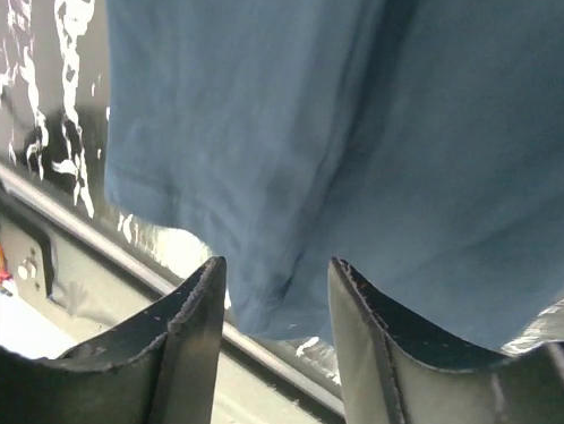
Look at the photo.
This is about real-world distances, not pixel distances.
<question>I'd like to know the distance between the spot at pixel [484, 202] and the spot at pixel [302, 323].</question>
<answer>~106 millimeters</answer>
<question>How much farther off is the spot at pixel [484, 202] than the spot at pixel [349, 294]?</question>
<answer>~51 millimeters</answer>
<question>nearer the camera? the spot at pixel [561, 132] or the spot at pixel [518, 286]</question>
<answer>The spot at pixel [561, 132]</answer>
